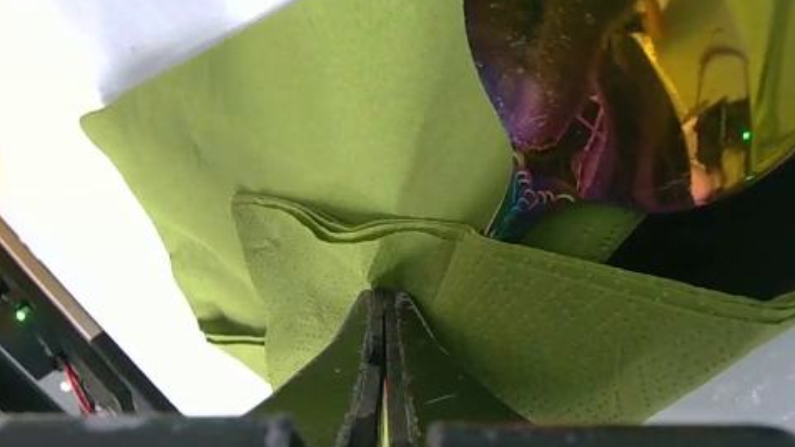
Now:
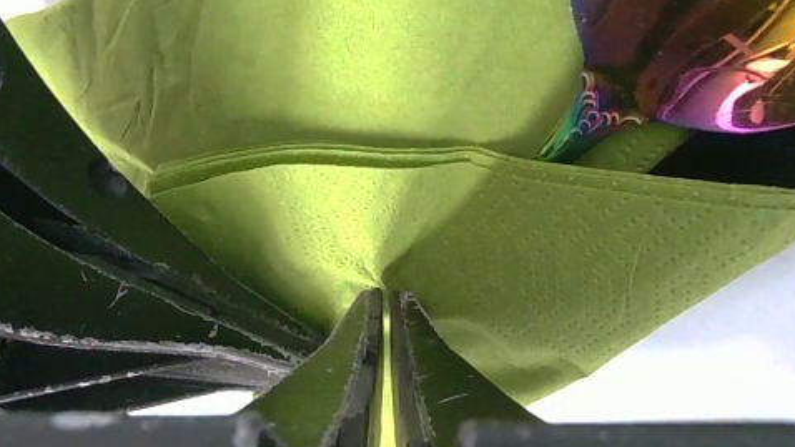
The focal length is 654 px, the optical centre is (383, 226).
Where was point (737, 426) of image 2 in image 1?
on the gripper
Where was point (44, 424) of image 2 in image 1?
on the gripper
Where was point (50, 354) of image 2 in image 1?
hidden
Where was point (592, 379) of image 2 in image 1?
hidden
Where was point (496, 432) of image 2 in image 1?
on the gripper
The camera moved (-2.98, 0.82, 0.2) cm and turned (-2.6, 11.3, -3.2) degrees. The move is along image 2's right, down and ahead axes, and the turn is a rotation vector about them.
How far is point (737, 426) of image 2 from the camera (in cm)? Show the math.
Match in image 1: it moves with the camera, so can't triangulate
Depth by eye: about 3.4 cm
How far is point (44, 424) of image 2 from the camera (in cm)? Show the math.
Match in image 1: it moves with the camera, so can't triangulate
Depth by eye: about 3.5 cm
